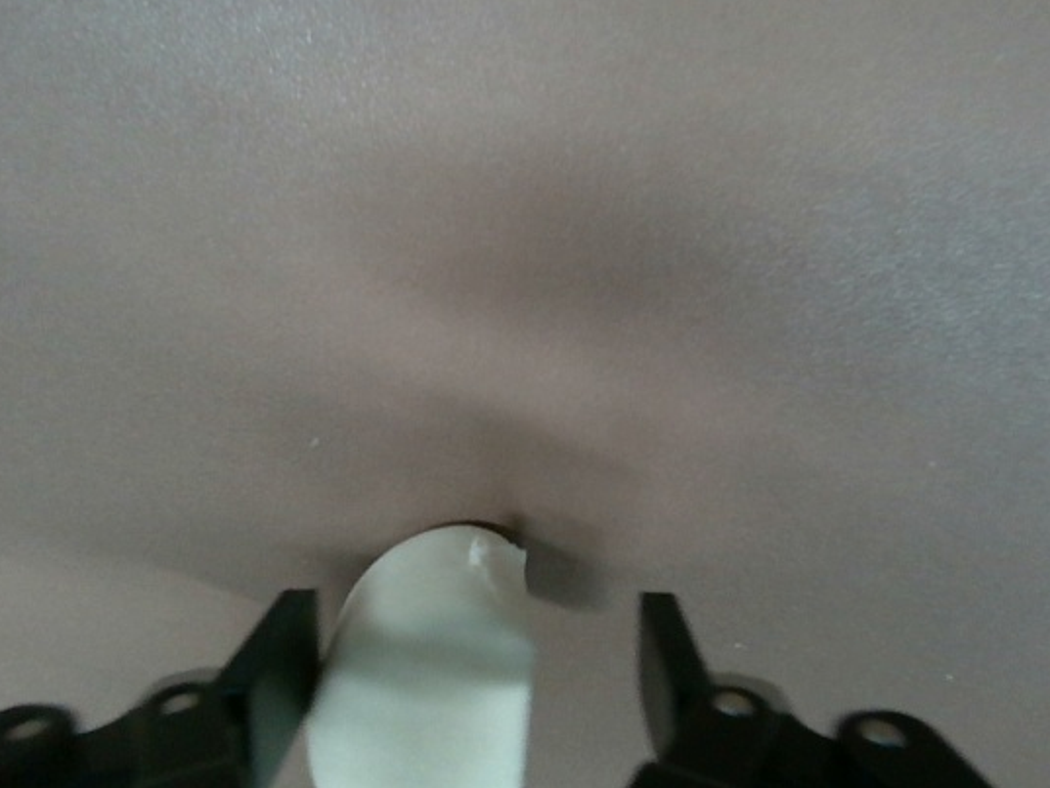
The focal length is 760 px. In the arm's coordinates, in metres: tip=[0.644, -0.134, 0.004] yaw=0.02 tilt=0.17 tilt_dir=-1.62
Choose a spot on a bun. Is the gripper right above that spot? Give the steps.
Bun: at (431, 691)
Where the gripper would land: (476, 652)
Offset right in the image ≈ -0.006 m
Offset up in the image ≈ 0.015 m, ignoring height (the point only appears below the landing spot because of the viewpoint)
Image right, in the arm's axes = (cos(yaw), sin(yaw)) = (cos(0.02), sin(0.02)) = (1.000, 0.020)
Image up, in the arm's axes = (-sin(yaw), cos(yaw)) = (-0.020, 1.000)
Move = offset right · image right + offset up · image up = -0.006 · (1.000, 0.020) + 0.015 · (-0.020, 1.000) = (-0.006, 0.015) m
Goal = tip + move = (0.644, -0.134) + (-0.006, 0.015) = (0.638, -0.119) m
Distance to move = √((-0.006)² + 0.015²) = 0.016 m
Lined up (within 0.02 m)? 0.016 < 0.02, so yes
